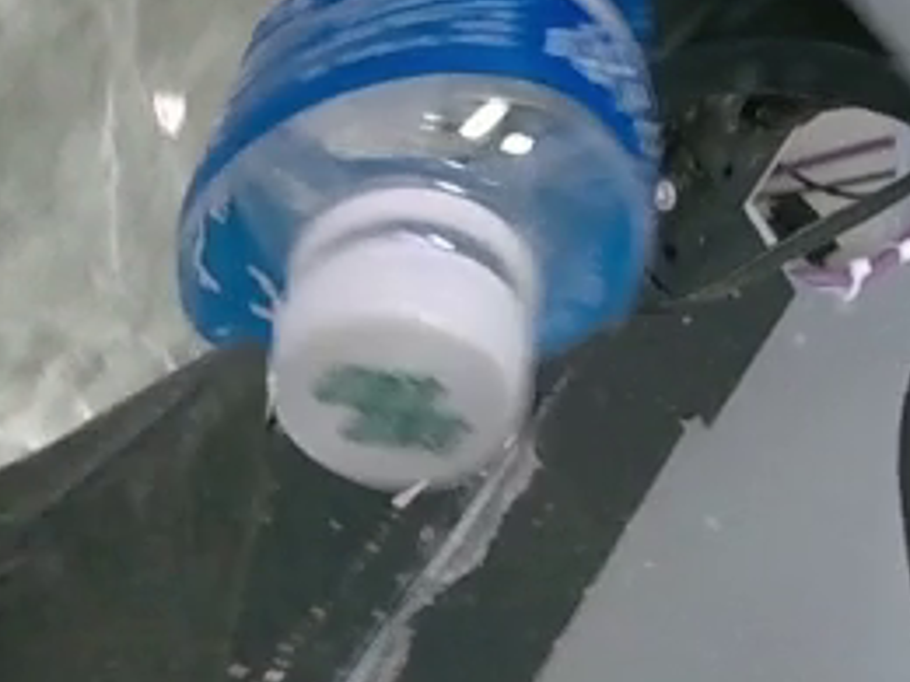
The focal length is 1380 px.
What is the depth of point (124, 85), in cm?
33.2
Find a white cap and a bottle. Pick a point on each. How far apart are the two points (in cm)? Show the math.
White cap: pixel (414, 288), depth ≈ 15.6 cm
Bottle: pixel (414, 211), depth ≈ 16.5 cm
Gap across the image ≈ 0.9 cm
Depth gap = 16.5 - 15.6 = 0.9 cm
Distance = sqrt(gap across the image^2 + depth gap^2) = sqrt(0.9^2 + 0.9^2) = 1.3 cm
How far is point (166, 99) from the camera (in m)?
0.34
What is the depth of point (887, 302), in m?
0.54
